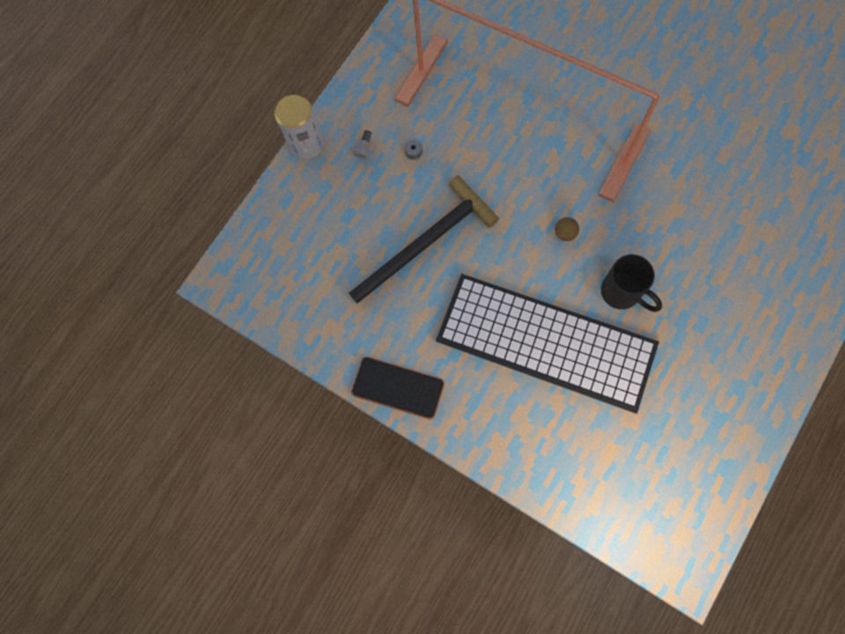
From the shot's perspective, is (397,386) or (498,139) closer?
(397,386)

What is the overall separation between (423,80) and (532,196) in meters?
0.315

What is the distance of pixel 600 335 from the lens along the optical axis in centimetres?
119.9

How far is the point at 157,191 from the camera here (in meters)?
2.228

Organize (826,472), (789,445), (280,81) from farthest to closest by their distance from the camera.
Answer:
(280,81) > (826,472) > (789,445)

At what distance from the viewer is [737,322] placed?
1.207 meters

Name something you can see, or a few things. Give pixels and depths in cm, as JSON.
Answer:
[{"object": "ball", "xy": [567, 229], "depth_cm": 122.3}, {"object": "hammer", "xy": [429, 237], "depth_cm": 125.0}]

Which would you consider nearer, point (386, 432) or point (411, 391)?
point (411, 391)

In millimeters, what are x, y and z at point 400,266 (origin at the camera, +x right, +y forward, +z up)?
(-38, 1244, 90)

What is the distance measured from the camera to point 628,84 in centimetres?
108.3

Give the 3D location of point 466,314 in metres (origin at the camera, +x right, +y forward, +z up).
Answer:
(0.077, 1.218, 0.004)

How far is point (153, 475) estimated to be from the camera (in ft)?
6.559

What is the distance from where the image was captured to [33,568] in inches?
76.77

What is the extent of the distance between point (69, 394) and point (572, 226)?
1.601 meters

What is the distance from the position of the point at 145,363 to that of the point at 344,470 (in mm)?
680

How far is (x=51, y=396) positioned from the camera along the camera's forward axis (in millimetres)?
2073

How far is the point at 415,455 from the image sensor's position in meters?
1.976

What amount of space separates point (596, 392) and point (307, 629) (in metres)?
1.160
